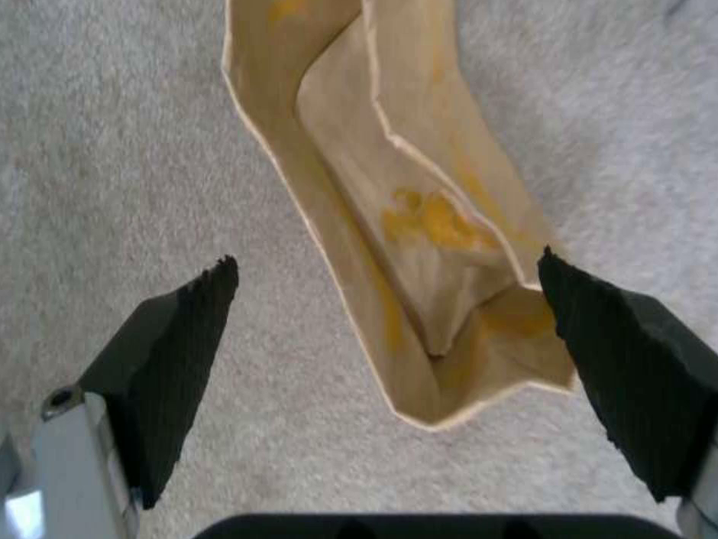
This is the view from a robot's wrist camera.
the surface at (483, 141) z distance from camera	0.20 meters
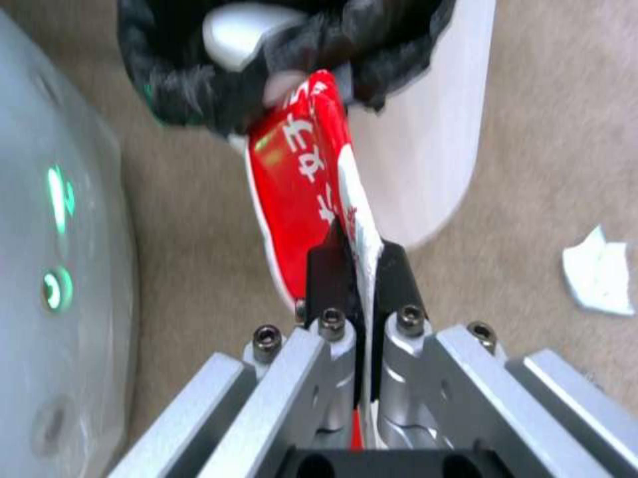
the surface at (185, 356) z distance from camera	0.43 meters
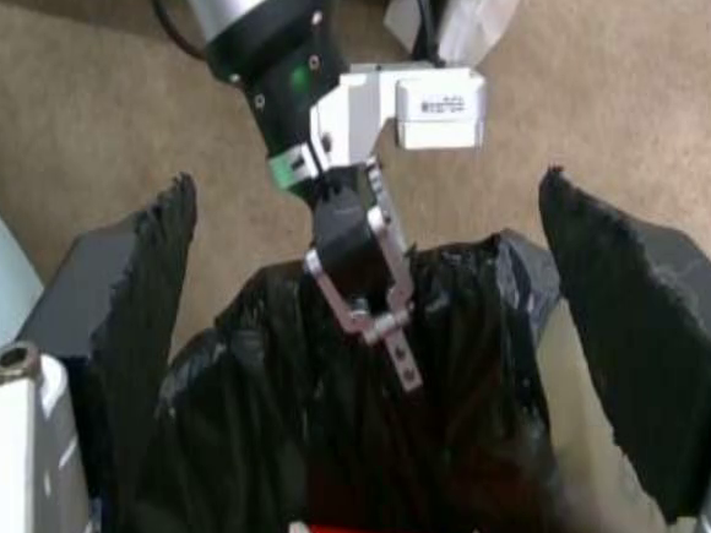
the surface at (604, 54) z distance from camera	0.91 meters
